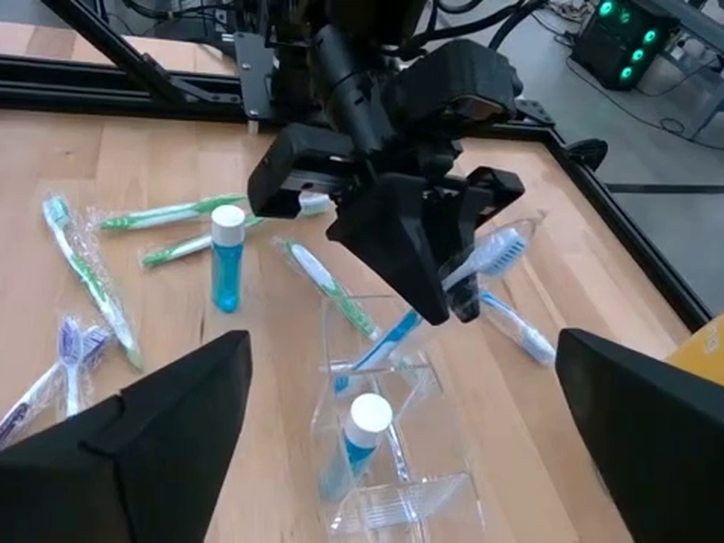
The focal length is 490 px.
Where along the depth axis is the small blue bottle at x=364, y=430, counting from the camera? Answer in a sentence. The estimated depth of the small blue bottle at x=364, y=430 from the camera is 0.255 m.
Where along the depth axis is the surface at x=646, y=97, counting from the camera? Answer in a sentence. The estimated depth of the surface at x=646, y=97 from the camera is 3.352 m.
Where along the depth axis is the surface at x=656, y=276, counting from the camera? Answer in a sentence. The estimated depth of the surface at x=656, y=276 from the camera is 0.546 m.
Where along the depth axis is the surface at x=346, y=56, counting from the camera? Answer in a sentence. The estimated depth of the surface at x=346, y=56 from the camera is 0.301 m.
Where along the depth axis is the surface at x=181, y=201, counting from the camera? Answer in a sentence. The estimated depth of the surface at x=181, y=201 from the camera is 0.466 m.
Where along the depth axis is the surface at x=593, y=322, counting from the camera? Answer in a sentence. The estimated depth of the surface at x=593, y=322 from the camera is 0.483 m.
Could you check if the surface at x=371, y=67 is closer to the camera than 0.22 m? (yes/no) no
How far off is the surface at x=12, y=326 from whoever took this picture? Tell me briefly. The scene depth at the surface at x=12, y=326 is 0.346 m.
